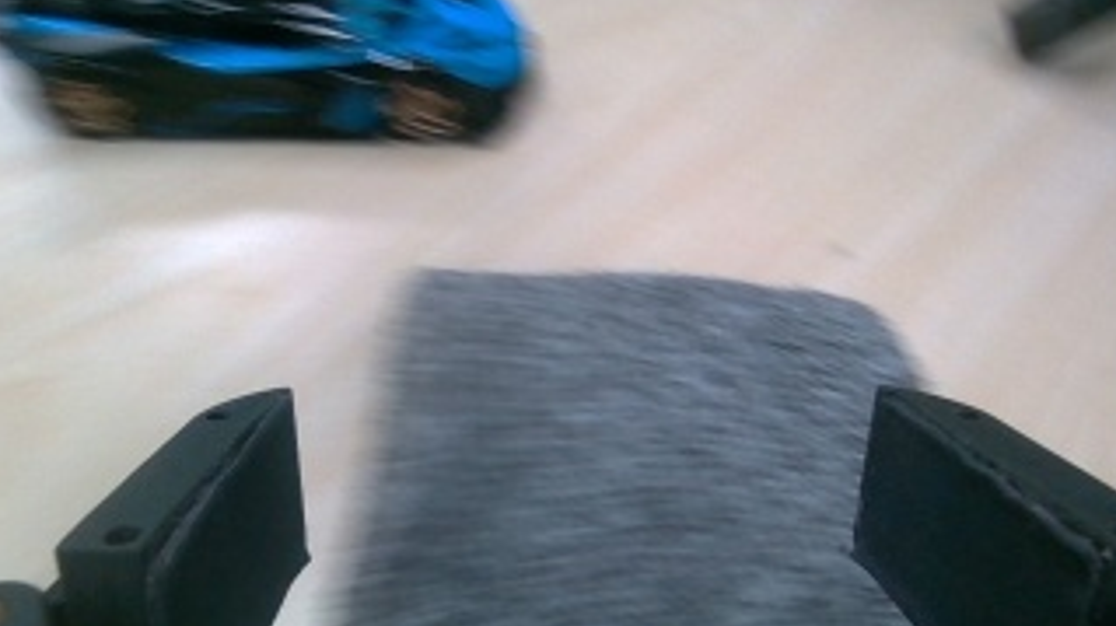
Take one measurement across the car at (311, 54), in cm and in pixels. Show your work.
True size ≈ 14.2 cm
Endpoints: (8, 54), (526, 54)
Size in pixels = 526 − 8 = 518 px
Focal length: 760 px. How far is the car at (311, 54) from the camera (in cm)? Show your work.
Depth = focal length × true size ÷ size in pixels = 760 × 14.2 ÷ 518 = 20.8 cm
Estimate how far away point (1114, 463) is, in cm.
17.3
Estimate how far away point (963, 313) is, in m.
0.198
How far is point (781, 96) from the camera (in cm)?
25.1
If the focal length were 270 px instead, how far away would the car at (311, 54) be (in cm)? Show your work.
Depth = focal length × true size ÷ size in pixels = 270 × 14.2 ÷ 518 = 7.4 cm
